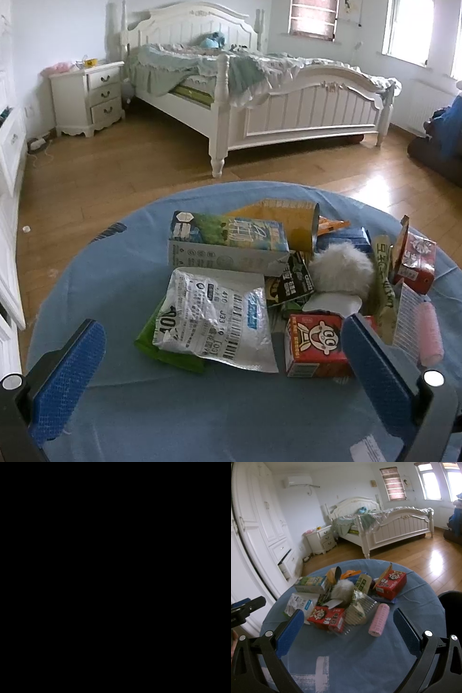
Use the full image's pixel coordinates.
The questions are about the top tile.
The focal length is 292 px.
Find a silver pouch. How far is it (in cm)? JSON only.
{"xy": [218, 325], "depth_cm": 22.0}
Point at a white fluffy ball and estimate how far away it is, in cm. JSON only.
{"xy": [341, 270], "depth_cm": 25.8}
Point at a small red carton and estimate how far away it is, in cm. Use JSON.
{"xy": [317, 346], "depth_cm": 20.8}
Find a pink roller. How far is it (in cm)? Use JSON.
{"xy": [429, 337], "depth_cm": 22.2}
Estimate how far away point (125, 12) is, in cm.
240.3
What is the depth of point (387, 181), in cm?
193.7
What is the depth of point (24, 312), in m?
0.897
